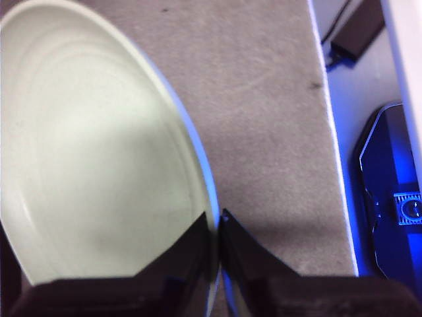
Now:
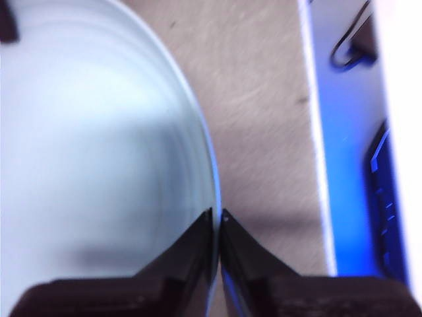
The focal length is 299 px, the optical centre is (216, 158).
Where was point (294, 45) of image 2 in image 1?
[303, 28]
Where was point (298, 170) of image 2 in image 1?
[314, 162]
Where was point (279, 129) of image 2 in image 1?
[290, 117]
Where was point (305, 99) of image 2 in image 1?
[318, 84]
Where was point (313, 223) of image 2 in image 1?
[333, 219]
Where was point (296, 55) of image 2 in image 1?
[306, 38]
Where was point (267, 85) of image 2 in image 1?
[275, 71]
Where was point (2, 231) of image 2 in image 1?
out of view
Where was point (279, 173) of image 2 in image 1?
[293, 165]
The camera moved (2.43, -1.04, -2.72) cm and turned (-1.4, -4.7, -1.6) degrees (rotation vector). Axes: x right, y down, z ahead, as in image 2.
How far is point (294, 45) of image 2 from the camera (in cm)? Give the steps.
In image 1: (303, 28)
Lens distortion: small
Corrected for the turn = (303, 28) rotated by (1.4, 4.7, 1.6) degrees = (335, 18)
Shift in x = 335 - 294 = 41 px
Pixels from centre = 335 - 216 = 119 px
Depth = (focal length × move right - pixels from centre × move ahead) / shift = (299 × 2.43 - 119 × (-2.72)) / 41 = (726.57 - (-323.68)) / 41 = 1050.25 / 41 = 25.6 cm
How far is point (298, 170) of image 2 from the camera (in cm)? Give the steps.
In image 1: (314, 162)
Lens distortion: small
Corrected for the turn = (314, 162) rotated by (1.4, 4.7, 1.6) degrees = (342, 158)
Shift in x = 342 - 298 = 44 px
Pixels from centre = 342 - 216 = 126 px
Depth = (focal length × move right - pixels from centre × move ahead) / shift = (299 × 2.43 - 126 × (-2.72)) / 44 = (726.57 - (-342.72)) / 44 = 1069.29 / 44 = 24.3 cm
